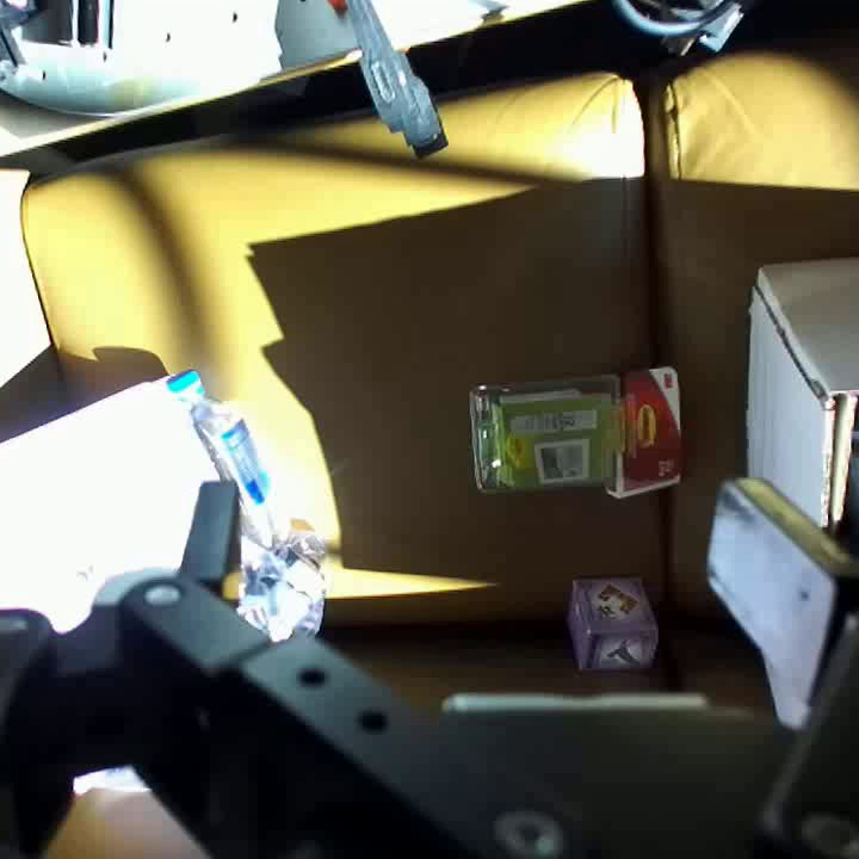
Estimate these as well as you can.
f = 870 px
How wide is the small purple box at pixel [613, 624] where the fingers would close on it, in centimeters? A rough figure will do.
Roughly 8 centimeters
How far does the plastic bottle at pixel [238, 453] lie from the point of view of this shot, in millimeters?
Roughly 806 millimeters
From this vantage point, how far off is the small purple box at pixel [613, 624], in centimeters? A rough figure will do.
Roughly 80 centimeters
